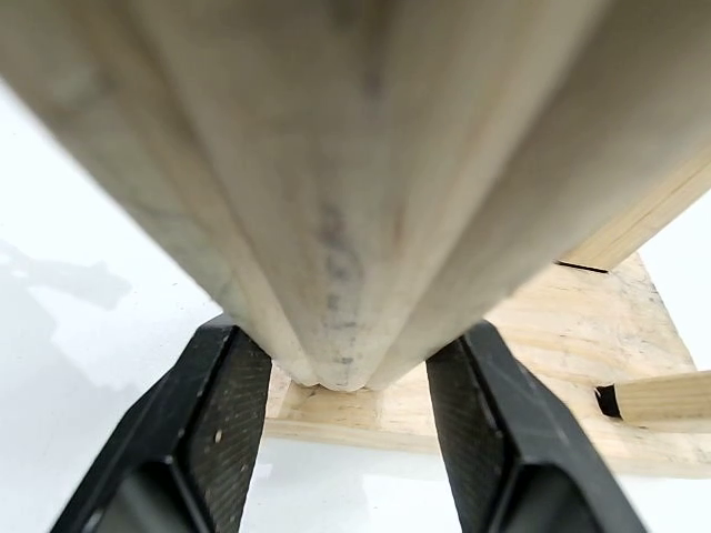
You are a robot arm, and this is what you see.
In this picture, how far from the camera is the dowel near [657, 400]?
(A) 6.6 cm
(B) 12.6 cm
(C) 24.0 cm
(B)
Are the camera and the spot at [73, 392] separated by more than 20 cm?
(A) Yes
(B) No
(B)
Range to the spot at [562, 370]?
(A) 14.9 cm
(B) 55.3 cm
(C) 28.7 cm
(A)
